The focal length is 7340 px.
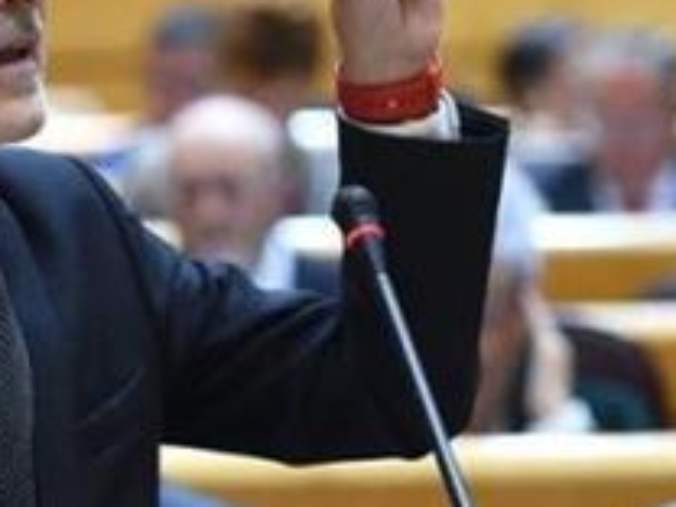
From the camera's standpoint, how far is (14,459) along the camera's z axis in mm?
4417

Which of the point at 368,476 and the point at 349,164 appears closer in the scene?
the point at 349,164

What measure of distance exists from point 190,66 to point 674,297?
4498mm

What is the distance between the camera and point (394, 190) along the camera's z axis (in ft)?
14.8

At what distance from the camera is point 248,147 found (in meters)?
12.5

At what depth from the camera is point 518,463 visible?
9.51 metres

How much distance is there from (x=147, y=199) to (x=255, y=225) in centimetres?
133

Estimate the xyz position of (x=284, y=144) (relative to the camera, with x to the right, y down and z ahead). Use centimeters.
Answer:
(-10, -21, 1437)

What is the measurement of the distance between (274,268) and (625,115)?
13.9ft

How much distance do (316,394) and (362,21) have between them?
0.31 m

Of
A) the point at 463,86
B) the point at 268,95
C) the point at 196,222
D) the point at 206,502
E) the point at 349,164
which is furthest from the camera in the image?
the point at 463,86

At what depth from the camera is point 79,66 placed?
22740mm

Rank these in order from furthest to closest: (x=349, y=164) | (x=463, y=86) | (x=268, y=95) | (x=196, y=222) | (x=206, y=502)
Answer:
(x=463, y=86), (x=268, y=95), (x=196, y=222), (x=206, y=502), (x=349, y=164)

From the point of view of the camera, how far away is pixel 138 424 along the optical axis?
4572mm

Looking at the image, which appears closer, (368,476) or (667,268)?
(368,476)

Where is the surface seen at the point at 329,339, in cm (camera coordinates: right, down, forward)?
(-1, 5, 465)

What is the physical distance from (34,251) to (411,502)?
4.83 m

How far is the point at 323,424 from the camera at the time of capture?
4670 millimetres

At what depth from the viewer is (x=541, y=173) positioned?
1673cm

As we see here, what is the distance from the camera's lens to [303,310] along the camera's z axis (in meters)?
4.71

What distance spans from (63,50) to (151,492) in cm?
1810

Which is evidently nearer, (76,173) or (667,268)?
(76,173)

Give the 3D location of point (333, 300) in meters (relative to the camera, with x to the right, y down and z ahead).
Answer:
(0.00, 0.03, 4.71)
